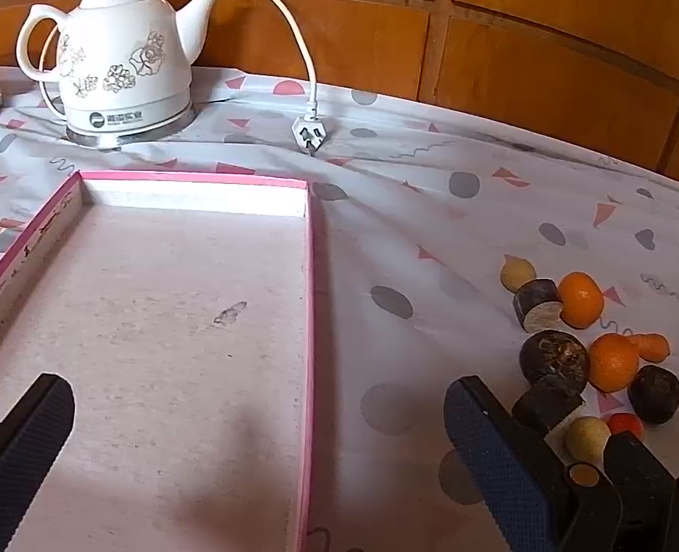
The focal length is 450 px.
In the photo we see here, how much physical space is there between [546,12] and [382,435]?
499mm

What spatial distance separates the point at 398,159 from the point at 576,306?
0.234 m

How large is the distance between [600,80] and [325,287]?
0.473 metres

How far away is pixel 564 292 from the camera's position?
11.43 inches

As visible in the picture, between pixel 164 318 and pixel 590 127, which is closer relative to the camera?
pixel 164 318

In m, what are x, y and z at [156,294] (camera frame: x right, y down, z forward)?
(-0.108, 0.012, 0.249)

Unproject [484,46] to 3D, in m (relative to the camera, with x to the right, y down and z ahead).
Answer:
(0.186, -0.267, 0.466)

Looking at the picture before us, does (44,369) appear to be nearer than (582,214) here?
Yes

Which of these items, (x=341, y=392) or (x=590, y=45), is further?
(x=590, y=45)

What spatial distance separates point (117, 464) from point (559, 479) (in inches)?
6.85

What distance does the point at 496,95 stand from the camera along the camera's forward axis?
1.648ft

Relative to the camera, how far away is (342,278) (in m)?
0.285

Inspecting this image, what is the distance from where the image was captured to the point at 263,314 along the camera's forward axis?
0.826ft

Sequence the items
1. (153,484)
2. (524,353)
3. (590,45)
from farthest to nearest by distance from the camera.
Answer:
(590,45) → (524,353) → (153,484)

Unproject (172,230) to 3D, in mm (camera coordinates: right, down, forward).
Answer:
(-117, -31, 296)

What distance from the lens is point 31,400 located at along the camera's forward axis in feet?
0.256

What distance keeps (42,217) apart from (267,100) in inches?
12.32

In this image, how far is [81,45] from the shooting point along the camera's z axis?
12.97 inches

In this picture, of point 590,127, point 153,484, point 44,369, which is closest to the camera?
point 153,484

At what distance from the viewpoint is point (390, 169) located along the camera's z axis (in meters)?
0.403

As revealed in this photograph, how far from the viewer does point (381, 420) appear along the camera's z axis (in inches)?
8.37

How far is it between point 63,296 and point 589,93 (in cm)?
60.7

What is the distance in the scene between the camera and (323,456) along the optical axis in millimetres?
193
